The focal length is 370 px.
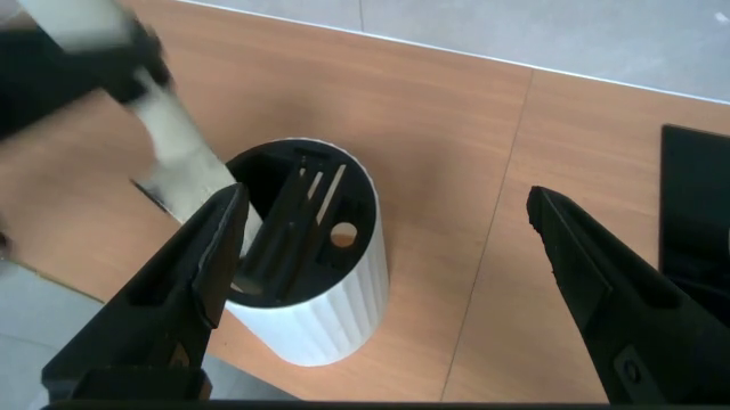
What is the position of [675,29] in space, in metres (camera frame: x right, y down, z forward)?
(0.418, -0.236, 0.493)

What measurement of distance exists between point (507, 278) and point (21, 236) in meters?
0.69

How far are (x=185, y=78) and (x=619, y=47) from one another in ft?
2.45

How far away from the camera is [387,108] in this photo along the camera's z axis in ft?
2.06

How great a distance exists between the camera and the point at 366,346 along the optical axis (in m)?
0.42

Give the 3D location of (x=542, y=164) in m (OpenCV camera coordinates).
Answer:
(0.260, -0.058, 0.539)

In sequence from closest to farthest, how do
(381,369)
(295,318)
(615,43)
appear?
(295,318) < (381,369) < (615,43)

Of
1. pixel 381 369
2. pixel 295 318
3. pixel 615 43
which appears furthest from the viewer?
pixel 615 43

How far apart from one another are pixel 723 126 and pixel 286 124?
658 mm

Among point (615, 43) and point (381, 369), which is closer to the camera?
point (381, 369)

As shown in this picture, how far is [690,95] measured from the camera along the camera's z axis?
21.93 inches

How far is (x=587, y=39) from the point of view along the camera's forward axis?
0.55m

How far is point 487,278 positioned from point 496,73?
0.36m

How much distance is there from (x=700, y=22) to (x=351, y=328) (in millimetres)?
584

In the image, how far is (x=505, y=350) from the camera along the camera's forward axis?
0.41m

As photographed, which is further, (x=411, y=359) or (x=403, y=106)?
(x=403, y=106)

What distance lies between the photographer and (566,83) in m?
0.60

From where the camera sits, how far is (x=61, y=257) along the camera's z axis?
0.52 meters

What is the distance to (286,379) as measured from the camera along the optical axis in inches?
16.07

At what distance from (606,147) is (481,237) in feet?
0.82

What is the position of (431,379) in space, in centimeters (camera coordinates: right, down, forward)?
(7.3, 18.8, 39.6)

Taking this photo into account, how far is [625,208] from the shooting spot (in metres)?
0.49

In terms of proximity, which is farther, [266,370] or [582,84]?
[582,84]
